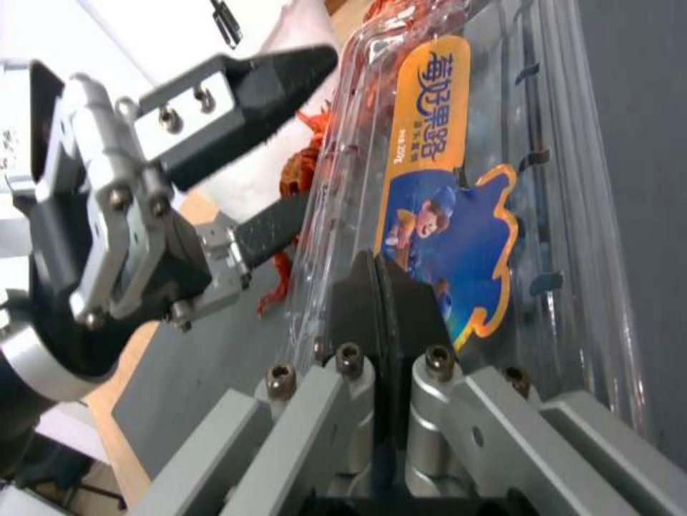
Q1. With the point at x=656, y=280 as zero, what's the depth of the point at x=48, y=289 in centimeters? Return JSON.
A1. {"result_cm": 3}

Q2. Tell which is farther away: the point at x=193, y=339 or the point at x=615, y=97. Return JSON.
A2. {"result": "point at x=193, y=339"}

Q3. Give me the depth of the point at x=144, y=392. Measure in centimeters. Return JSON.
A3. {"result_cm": 37}

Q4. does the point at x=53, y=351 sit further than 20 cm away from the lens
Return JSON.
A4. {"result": false}

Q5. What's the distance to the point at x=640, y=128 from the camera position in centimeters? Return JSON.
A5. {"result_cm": 13}

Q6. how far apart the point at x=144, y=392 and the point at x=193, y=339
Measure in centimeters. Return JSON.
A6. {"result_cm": 8}

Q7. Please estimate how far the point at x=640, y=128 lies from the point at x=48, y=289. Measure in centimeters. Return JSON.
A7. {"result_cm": 24}

